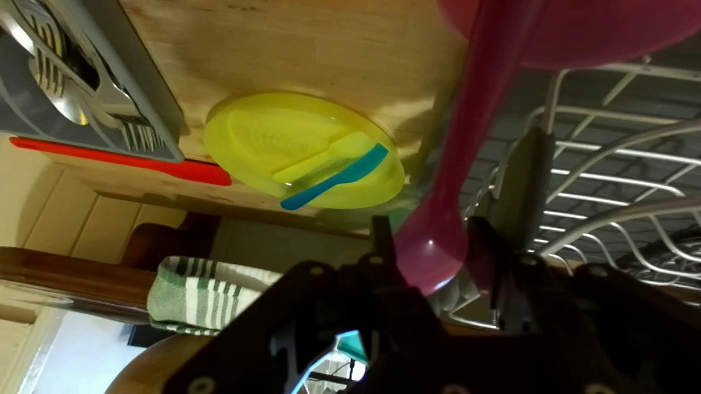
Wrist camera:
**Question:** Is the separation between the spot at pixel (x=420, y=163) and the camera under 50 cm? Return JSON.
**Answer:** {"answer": true}

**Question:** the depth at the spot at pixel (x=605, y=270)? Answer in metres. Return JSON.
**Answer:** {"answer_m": 0.118}

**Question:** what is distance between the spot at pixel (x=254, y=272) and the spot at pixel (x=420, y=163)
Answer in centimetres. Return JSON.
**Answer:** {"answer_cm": 22.2}

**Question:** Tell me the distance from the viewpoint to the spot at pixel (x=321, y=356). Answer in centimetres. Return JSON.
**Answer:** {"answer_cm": 11.8}

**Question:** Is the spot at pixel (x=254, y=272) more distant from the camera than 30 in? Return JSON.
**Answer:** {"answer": false}

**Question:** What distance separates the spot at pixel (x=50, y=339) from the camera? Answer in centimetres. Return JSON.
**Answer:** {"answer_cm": 62.6}

